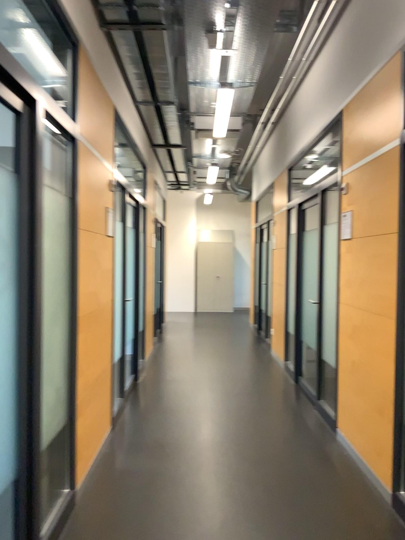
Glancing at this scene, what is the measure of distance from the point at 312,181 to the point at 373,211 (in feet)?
4.66

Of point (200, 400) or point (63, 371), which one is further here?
point (200, 400)

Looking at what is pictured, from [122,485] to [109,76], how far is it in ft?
9.01

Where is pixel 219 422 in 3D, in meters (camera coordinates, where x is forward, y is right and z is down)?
(3.91, 0.14, 1.33)

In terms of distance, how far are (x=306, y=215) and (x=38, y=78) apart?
2915 millimetres

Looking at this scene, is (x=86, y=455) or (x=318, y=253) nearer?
(x=86, y=455)

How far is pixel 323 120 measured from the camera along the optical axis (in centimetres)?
394

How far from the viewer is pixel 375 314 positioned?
2.87m

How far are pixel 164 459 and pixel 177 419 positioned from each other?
0.79 m

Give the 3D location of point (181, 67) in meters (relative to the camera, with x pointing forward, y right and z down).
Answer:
(4.15, -0.20, -1.85)

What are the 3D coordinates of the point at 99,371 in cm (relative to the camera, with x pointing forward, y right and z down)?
(318, -73, 72)

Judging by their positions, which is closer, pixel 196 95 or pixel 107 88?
pixel 107 88

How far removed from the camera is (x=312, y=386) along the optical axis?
4.51 metres

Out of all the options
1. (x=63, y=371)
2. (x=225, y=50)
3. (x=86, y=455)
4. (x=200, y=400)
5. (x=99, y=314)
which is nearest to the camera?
(x=63, y=371)

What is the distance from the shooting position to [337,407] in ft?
10.8

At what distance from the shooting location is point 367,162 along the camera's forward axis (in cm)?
298

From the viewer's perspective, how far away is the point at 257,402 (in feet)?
14.6

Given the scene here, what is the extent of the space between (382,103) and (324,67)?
4.34 ft

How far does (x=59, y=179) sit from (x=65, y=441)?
1447mm

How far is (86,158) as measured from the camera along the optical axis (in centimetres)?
285

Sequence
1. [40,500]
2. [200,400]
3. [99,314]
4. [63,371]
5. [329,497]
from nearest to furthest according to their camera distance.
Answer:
[40,500]
[63,371]
[329,497]
[99,314]
[200,400]

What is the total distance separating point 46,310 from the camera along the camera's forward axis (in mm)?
2314

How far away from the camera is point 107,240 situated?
338 cm
